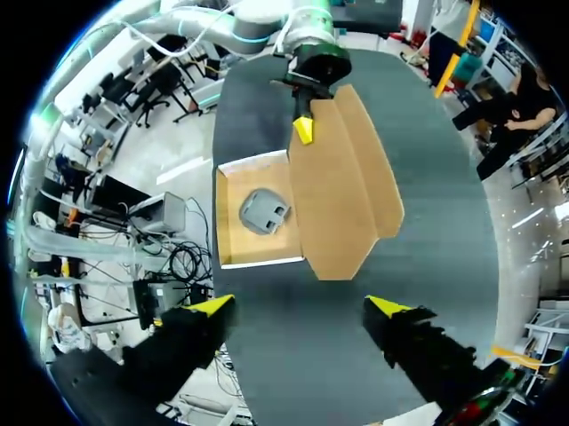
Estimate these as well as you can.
i need the depth for the surface at (340, 230)
About 22.1 centimetres.
I want to know how far the surface at (340, 230) is from the surface at (246, 81).
Roughly 57.1 centimetres in a straight line.
Tell me the distance from the viewpoint to the surface at (396, 89).
39.2 centimetres or so.
How far does the camera sit from the surface at (172, 116)?
Estimated at 154.5 centimetres.
